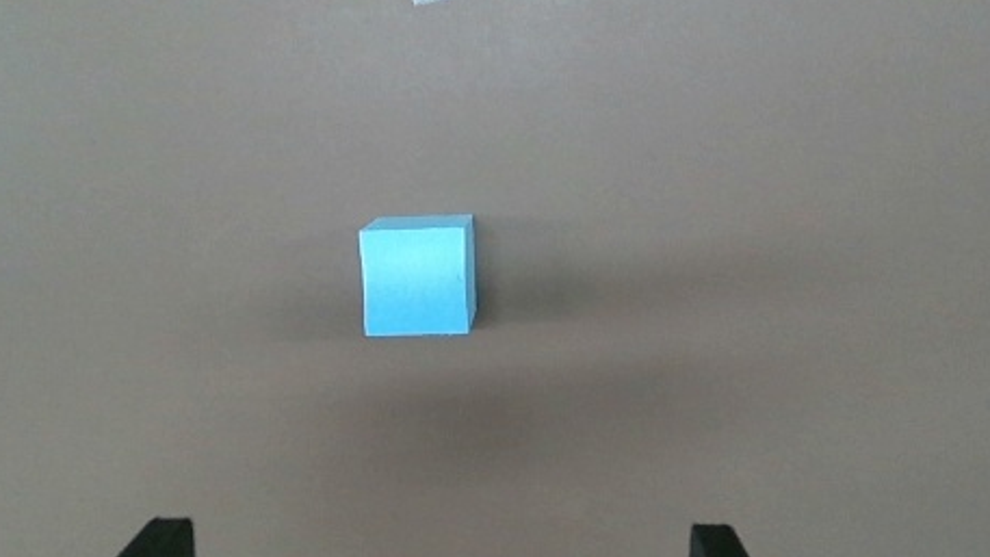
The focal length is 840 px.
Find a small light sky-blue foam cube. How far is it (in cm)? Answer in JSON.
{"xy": [417, 256], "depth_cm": 46.3}
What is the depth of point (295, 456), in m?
0.561
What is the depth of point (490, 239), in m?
0.531
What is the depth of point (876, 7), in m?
0.499
